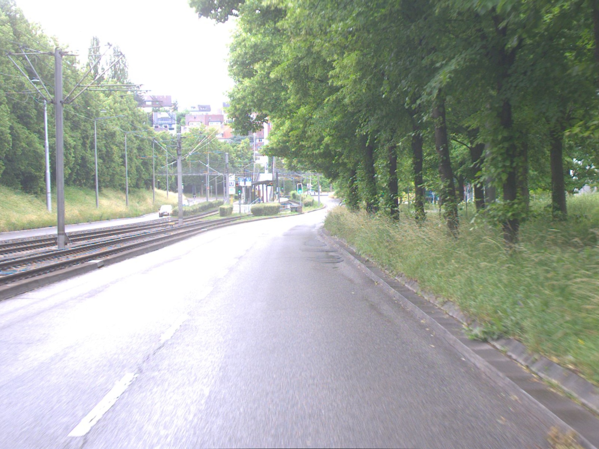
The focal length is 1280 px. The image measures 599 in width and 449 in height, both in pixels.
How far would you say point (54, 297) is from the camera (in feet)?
67.0

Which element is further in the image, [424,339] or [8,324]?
[8,324]

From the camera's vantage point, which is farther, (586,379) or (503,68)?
(503,68)

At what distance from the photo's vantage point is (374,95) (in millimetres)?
31862

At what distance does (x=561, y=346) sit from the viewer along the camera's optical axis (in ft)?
36.1

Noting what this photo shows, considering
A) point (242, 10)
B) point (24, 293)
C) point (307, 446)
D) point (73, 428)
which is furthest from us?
point (242, 10)

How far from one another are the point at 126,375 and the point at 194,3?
13.7 metres

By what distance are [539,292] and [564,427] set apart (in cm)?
545

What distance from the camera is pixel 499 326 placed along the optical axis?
508 inches

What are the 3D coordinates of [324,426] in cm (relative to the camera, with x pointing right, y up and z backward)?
(17, -136, -872)

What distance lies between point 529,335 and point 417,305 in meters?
6.88

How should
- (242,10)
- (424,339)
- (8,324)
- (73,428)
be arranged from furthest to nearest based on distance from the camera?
1. (242,10)
2. (8,324)
3. (424,339)
4. (73,428)

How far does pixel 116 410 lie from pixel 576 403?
3344 millimetres

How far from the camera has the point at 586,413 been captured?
878 centimetres

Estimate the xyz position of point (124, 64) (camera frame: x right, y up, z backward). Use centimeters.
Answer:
(-626, 569, -4587)

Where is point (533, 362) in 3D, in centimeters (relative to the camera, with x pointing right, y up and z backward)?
(205, -121, -1127)

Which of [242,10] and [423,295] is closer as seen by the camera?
[423,295]

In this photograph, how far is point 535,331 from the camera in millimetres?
11563

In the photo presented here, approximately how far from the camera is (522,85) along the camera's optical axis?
1833cm

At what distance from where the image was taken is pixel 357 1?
18.9m

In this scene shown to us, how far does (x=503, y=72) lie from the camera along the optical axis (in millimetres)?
18811

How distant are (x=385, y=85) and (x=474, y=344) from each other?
19.2m

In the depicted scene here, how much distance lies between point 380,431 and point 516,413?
129cm
